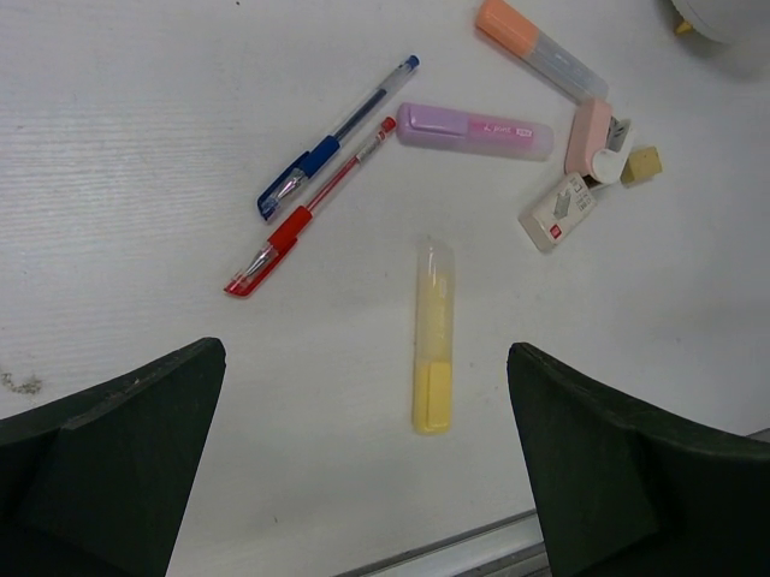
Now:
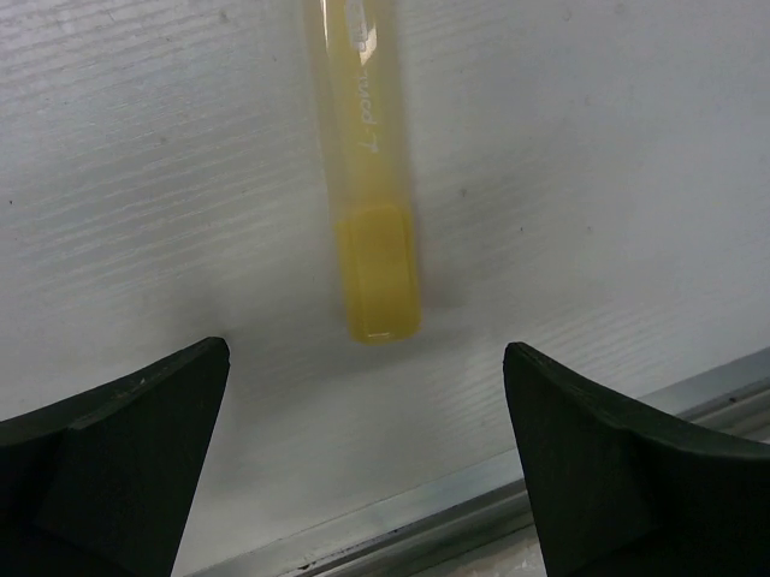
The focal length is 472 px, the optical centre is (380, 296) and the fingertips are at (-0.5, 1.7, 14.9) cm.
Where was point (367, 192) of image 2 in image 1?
[437, 355]
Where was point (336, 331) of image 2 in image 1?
[406, 426]
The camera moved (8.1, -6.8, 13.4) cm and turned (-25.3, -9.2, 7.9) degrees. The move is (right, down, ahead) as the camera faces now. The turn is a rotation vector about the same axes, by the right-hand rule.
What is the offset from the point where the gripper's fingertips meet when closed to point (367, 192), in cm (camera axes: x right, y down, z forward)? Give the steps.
Same point in image 1: (437, 355)
Lens distortion: small
Without the rotation = (437, 355) rotated by (25.3, 9.2, -7.9) degrees = (515, 124)
Disparity in x = 515 − 367 = 148 px
Pixels from centre = 515 − 380 = 135 px
Depth = (focal length × move right − pixels from centre × move ahead) / disparity = (472 × 8.1 − 135 × 13.4) / 148 = (3823.2 − 1809) / 148 = 2014.2 / 148 = 13.6 cm
Right of the camera = (x − centre x) × depth / focal length = (367 − 380) × 13.6 / 472 = -0.4 cm
Down from the camera = (y − centre y) × depth / focal length = (192 − 296) × 13.6 / 472 = -3.0 cm
From the fingertips = (right, down, depth) − fingertips = (-0.4, -3.0, 13.6) − (-0.5, 1.7, 14.9) = (0.1, -4.7, -1.3) cm
Between the fingers? no
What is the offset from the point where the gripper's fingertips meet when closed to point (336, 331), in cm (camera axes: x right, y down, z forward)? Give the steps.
Same point in image 1: (406, 426)
Lens distortion: small
Without the rotation = (406, 426) rotated by (25.3, 9.2, -7.9) degrees = (486, 204)
Disparity in x = 486 − 336 = 150 px
Pixels from centre = 486 − 380 = 106 px
Depth = (focal length × move right − pixels from centre × move ahead) / disparity = (472 × 8.1 − 106 × 13.4) / 150 = (3823.2 − 1420.4) / 150 = 2402.8 / 150 = 16.0 cm
Right of the camera = (x − centre x) × depth / focal length = (336 − 380) × 16.0 / 472 = -1.5 cm
Down from the camera = (y − centre y) × depth / focal length = (331 − 296) × 16.0 / 472 = 1.2 cm
From the fingertips = (right, down, depth) − fingertips = (-1.5, 1.2, 16.0) − (-0.5, 1.7, 14.9) = (-1.0, -0.5, 1.1) cm
Between the fingers? maybe
